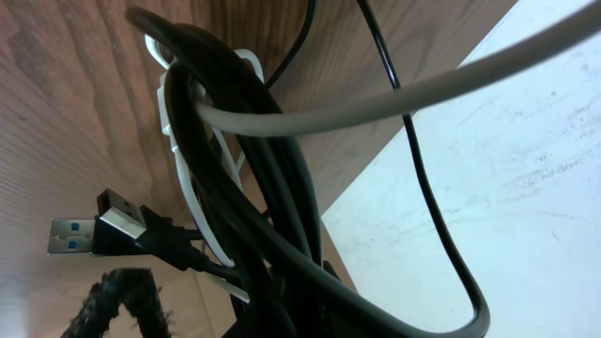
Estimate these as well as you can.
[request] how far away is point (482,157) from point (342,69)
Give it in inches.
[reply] Around 8.9 inches.
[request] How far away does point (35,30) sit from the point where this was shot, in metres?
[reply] Around 0.117 metres.
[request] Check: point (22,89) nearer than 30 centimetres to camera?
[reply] Yes.
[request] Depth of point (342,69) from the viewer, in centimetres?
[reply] Around 23.9 centimetres.
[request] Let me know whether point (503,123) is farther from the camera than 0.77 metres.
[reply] No.
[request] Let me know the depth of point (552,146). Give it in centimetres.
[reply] Around 28.3 centimetres.
